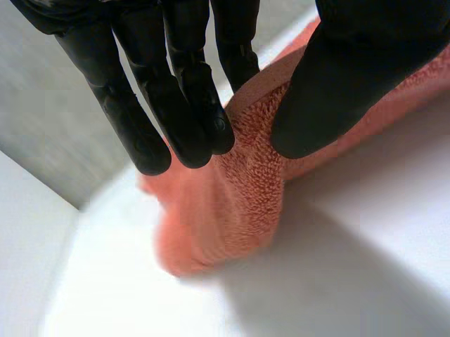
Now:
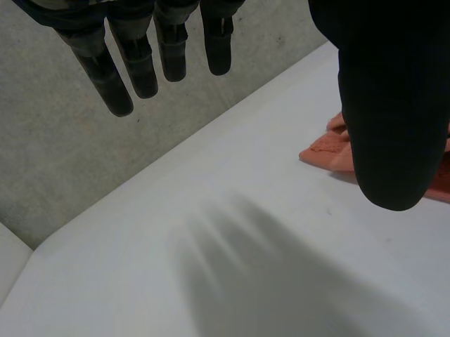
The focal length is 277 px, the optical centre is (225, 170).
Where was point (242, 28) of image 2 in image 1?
out of view
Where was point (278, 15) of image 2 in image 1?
out of view
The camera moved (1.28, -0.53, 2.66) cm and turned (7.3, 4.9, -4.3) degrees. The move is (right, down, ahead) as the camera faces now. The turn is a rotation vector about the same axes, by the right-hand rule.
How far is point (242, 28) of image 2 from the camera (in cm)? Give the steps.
In image 1: out of view, so can't triangulate
Depth by eye ≈ 68.2 cm
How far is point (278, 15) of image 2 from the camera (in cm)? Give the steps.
In image 1: out of view, so can't triangulate
Depth by eye ≈ 70.6 cm
